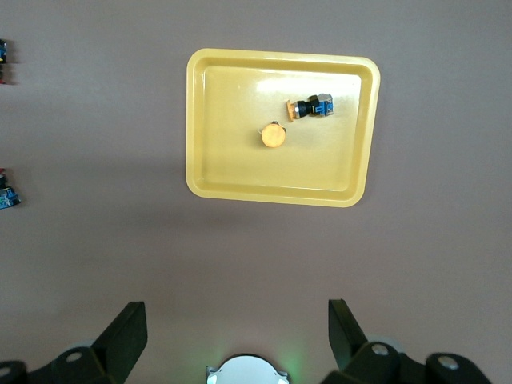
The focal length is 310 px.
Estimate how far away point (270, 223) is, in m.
0.619
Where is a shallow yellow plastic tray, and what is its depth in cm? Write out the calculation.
Position in the image: (238, 90)
Opposite edges: (186, 121), (371, 133)
Span in the image = sqrt((371 - 186)^2 + (133 - 121)^2) = 185 px
Actual span ≈ 33.1 cm
Depth = focal length * actual span / span in the image = 310 * 33.1 / 185 = 55.5 cm
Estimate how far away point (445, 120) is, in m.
0.553
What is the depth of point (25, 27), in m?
0.557
